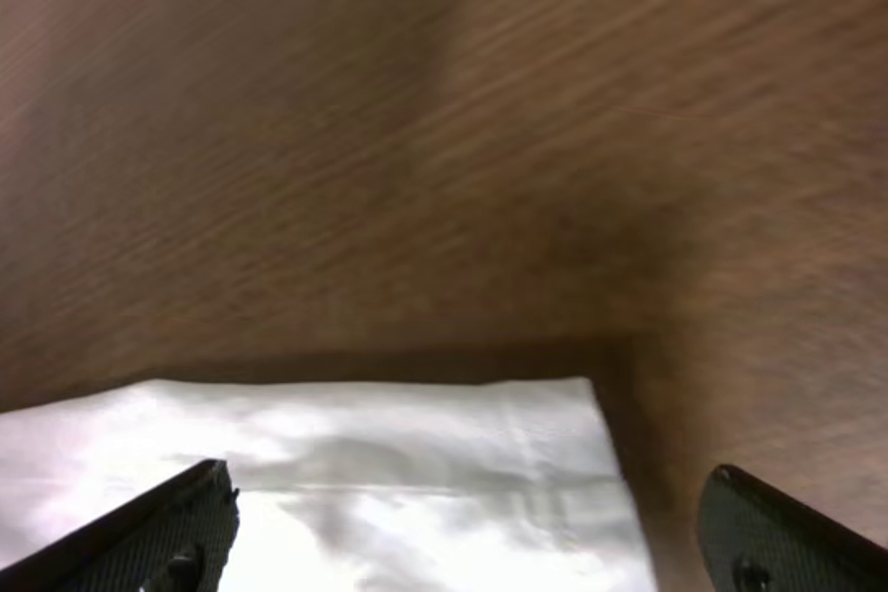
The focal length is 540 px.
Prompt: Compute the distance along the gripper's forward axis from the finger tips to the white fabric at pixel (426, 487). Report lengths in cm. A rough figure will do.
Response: Around 3 centimetres

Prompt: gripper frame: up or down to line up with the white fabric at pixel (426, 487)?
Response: Down

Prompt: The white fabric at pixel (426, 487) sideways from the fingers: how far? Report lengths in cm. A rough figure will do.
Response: Left: 1 centimetre

